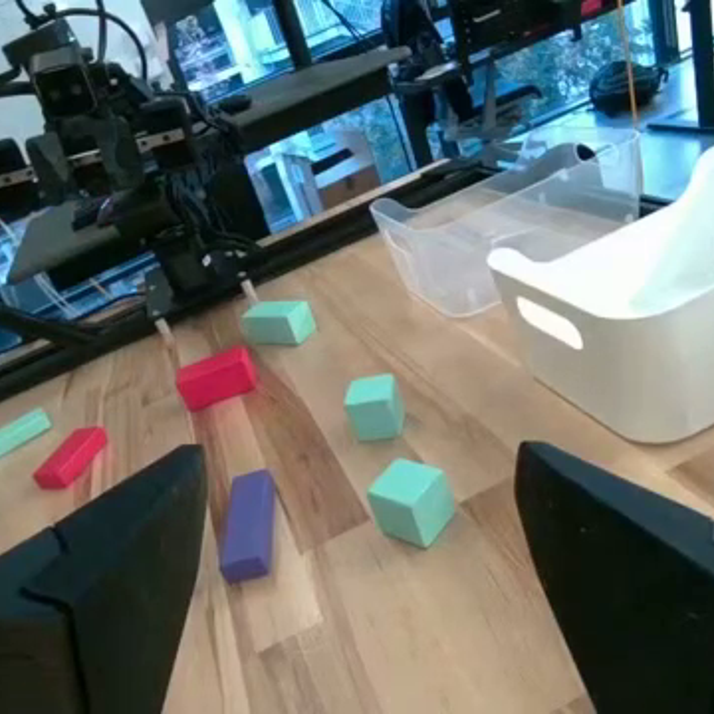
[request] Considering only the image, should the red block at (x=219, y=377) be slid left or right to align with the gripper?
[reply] right
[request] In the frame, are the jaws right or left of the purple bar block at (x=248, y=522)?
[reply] right
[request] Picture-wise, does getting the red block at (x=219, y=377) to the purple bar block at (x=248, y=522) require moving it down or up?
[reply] down
